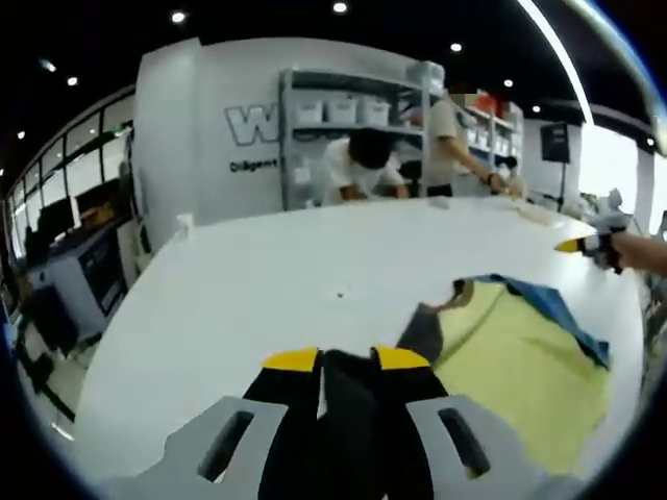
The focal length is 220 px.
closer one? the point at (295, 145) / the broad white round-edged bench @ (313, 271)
the broad white round-edged bench @ (313, 271)

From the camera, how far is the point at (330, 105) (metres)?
roughly 1.757 m

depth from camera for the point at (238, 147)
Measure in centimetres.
roughly 207.3 cm

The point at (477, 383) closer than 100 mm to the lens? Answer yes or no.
no

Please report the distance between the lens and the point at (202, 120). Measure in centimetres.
roughly 175.0 cm

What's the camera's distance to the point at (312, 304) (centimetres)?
roughly 35.3 cm

